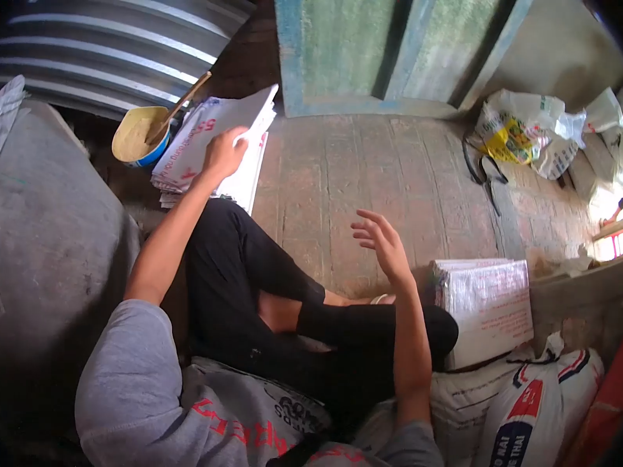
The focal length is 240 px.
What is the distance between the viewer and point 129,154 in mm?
566

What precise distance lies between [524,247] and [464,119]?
0.593 metres

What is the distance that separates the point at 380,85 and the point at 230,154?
58.7cm

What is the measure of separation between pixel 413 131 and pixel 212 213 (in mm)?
785

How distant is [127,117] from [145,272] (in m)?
0.621

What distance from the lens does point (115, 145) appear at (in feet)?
1.798

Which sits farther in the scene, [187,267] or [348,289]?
[348,289]

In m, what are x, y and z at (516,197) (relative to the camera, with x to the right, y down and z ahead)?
(0.863, -0.157, 0.718)

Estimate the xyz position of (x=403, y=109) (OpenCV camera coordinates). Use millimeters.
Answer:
(354, -473, 775)

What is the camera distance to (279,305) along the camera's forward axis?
1.687ft

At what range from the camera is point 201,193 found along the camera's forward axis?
1.263 ft

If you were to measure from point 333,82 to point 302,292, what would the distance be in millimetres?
652

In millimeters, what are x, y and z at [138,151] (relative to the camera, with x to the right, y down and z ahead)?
(-554, -268, 586)

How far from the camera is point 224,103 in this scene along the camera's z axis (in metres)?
0.652

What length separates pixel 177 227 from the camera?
1.126 ft

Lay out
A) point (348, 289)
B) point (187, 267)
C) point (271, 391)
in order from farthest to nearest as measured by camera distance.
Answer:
point (348, 289)
point (187, 267)
point (271, 391)

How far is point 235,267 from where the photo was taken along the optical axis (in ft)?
1.497

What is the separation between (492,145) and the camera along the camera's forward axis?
722mm

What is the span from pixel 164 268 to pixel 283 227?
402 millimetres

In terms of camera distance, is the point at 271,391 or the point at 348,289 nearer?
the point at 271,391

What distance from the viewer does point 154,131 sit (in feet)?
1.959

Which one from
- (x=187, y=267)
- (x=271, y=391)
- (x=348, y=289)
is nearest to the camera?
(x=271, y=391)
